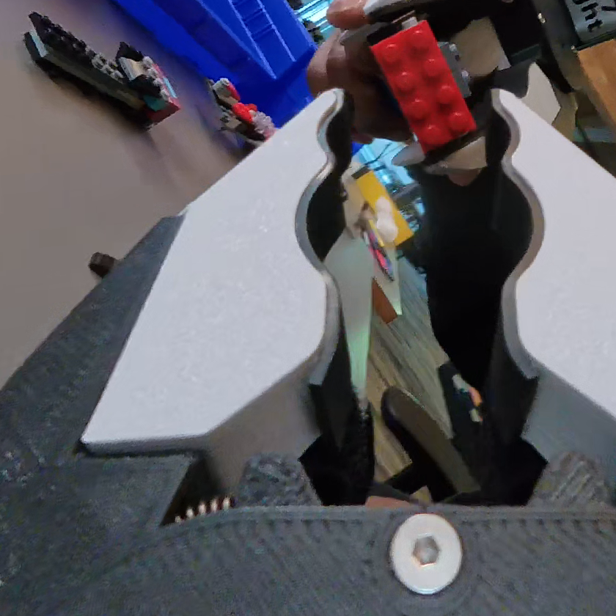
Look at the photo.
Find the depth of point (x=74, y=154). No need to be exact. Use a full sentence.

The range from the camera to point (x=74, y=154) is 27 cm.

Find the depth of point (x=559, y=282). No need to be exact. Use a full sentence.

The range from the camera to point (x=559, y=282) is 8 cm.

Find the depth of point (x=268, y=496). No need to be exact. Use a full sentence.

The range from the camera to point (x=268, y=496) is 7 cm.

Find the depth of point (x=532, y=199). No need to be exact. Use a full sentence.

The range from the camera to point (x=532, y=199) is 9 cm.

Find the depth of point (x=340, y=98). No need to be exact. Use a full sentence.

The range from the camera to point (x=340, y=98) is 12 cm.

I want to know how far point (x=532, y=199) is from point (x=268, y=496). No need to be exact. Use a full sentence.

Taking depth into account, point (x=532, y=199) and point (x=268, y=496) are 6 cm apart.

